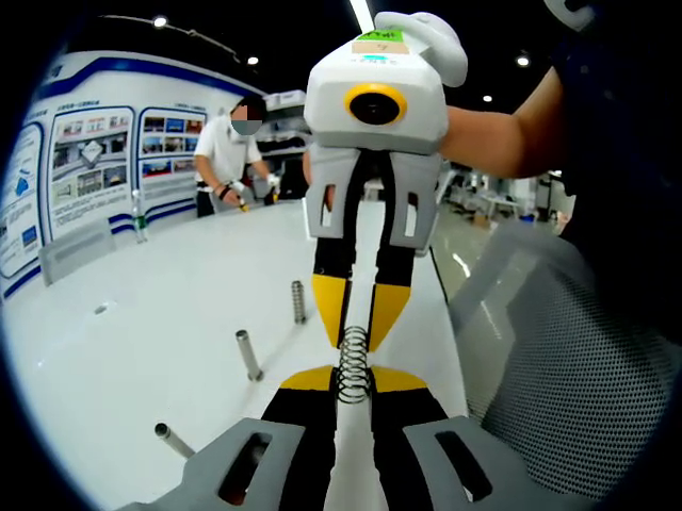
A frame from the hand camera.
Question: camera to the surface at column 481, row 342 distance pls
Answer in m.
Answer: approximately 0.235 m

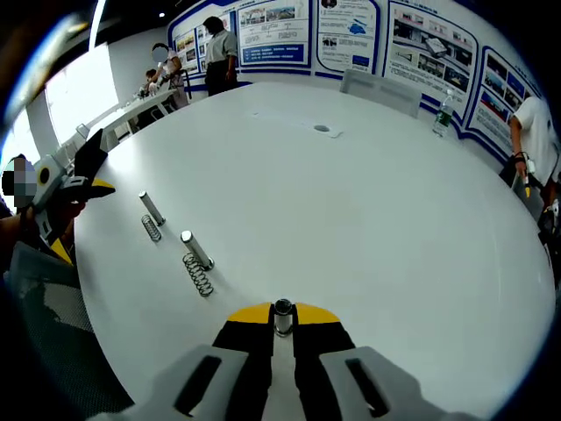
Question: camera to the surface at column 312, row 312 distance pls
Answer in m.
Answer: approximately 0.088 m

